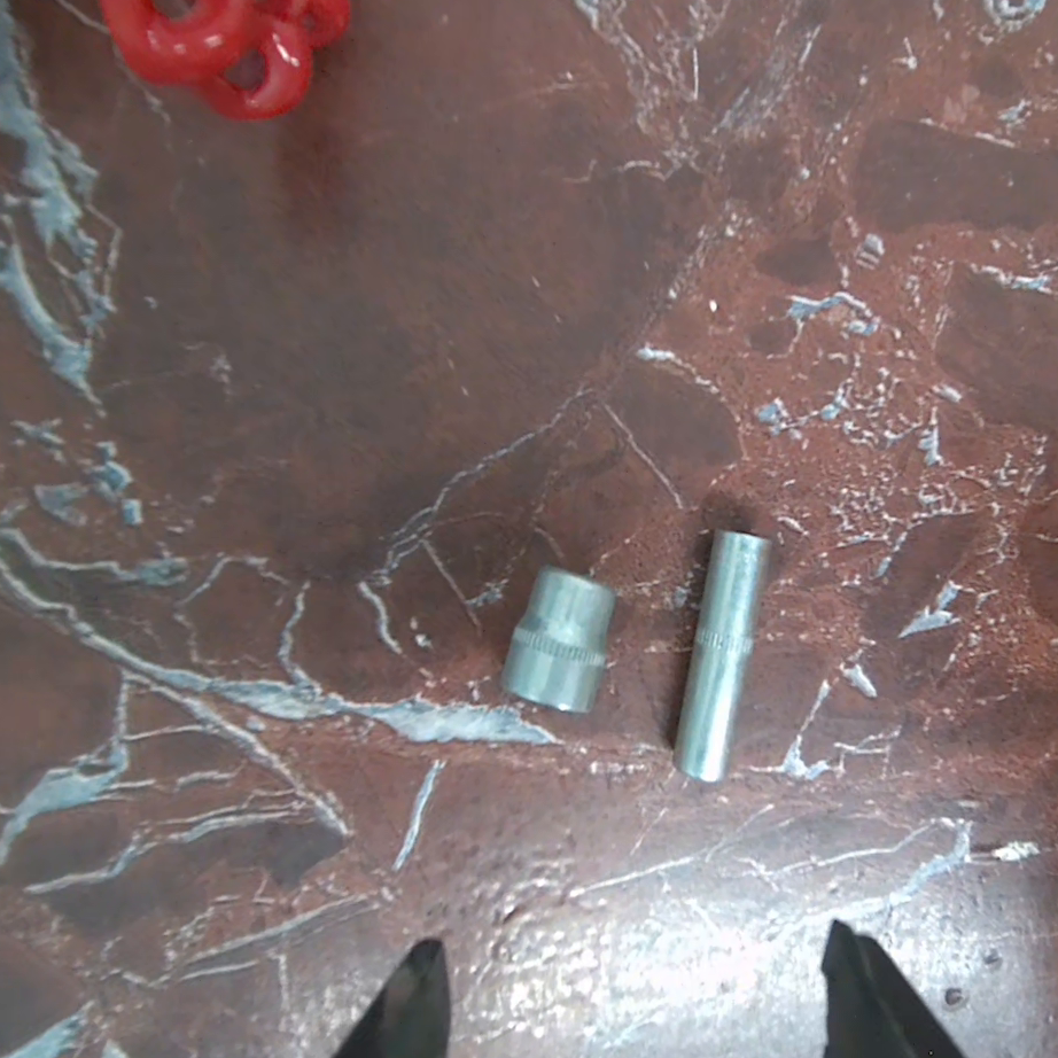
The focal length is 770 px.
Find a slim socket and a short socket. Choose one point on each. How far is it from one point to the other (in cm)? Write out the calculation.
Slim socket: pixel (739, 552), depth: about 15.3 cm
Short socket: pixel (555, 658), depth: about 14.1 cm
Gap in the image plane: about 3.9 cm
Depth gap = 15.3 - 14.1 = 1.2 cm
Straight-line distance = sqrt(gap in the image plane^2 + depth gap^2) = sqrt(3.9^2 + 1.2^2) = 4.1 cm
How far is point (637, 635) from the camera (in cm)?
16.1
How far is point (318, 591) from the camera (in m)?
0.15
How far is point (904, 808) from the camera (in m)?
0.17
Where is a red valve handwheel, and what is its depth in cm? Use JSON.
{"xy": [211, 36], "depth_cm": 10.5}
